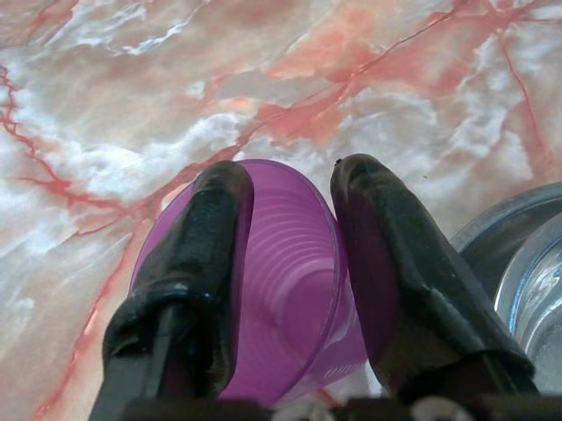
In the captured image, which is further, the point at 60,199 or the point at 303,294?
the point at 60,199

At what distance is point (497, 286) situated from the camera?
12.5 centimetres

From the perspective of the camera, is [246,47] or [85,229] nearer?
[85,229]

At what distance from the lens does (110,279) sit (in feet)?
0.670

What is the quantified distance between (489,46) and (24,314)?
354 mm

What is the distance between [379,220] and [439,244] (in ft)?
0.037

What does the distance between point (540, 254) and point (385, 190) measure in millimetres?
95

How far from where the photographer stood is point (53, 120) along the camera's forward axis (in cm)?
29.5

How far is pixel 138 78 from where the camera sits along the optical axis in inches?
12.22

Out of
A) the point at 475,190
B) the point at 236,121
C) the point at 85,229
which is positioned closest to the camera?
the point at 475,190

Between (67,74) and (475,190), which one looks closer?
(475,190)

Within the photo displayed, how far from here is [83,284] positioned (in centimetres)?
20.5

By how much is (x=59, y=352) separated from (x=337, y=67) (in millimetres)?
261

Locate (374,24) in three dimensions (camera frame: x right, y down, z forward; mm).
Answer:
(79, -155, 300)

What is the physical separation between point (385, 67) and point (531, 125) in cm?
10.6

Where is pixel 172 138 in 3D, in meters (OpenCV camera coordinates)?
(-0.080, -0.051, 0.261)

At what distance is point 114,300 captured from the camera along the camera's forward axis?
19.7cm

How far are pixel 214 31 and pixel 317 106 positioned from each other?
0.151 m

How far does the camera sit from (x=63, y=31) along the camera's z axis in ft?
1.249

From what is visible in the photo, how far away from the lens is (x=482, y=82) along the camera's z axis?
0.798 feet

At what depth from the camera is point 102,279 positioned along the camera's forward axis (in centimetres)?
20.5

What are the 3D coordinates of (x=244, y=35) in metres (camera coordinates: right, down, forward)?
(-0.033, -0.156, 0.322)

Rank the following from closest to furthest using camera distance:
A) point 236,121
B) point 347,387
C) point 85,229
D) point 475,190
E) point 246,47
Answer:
point 347,387
point 475,190
point 85,229
point 236,121
point 246,47
